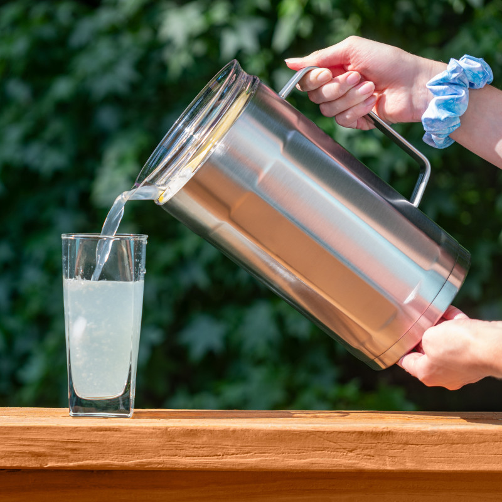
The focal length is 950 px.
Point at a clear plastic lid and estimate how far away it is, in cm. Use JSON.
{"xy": [198, 131], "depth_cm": 81.3}
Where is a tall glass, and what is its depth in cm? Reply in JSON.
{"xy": [103, 321], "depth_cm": 78.2}
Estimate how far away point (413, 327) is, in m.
0.840
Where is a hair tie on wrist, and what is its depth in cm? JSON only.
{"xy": [452, 97], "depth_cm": 90.2}
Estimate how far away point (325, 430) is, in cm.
72.6
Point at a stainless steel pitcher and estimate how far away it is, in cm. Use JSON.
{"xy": [307, 216], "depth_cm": 80.7}
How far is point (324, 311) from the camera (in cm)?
83.3
